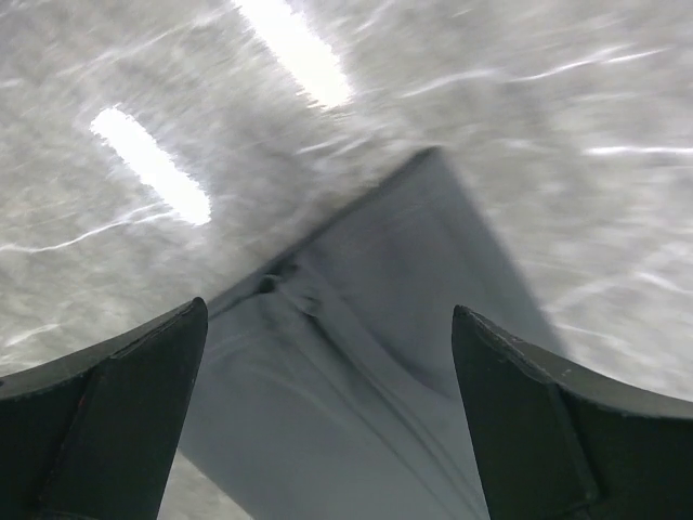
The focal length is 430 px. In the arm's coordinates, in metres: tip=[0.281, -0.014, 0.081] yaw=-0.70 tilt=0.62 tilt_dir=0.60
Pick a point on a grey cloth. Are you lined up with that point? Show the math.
Grey cloth: pixel (326, 414)
Spot straight below the gripper: (308, 257)
Gap right in the image: about 0.010 m
Gap up in the image: about -0.095 m
Image right, in the arm's axes = (cos(yaw), sin(yaw)) = (cos(-0.70), sin(-0.70)) = (0.765, -0.644)
Image up, in the arm's axes = (-sin(yaw), cos(yaw)) = (0.644, 0.765)
Move = gap right * image right + gap up * image up = 0.010 * (0.765, -0.644) + (-0.095) * (0.644, 0.765) = (-0.054, -0.079) m
New position = tip + move = (0.281, -0.014) + (-0.054, -0.079) = (0.227, -0.093) m
Distance to move = sqrt((-0.054)^2 + (-0.079)^2) = 0.096 m
Lined up (within 0.02 m)? 0.096 >= 0.02, so no
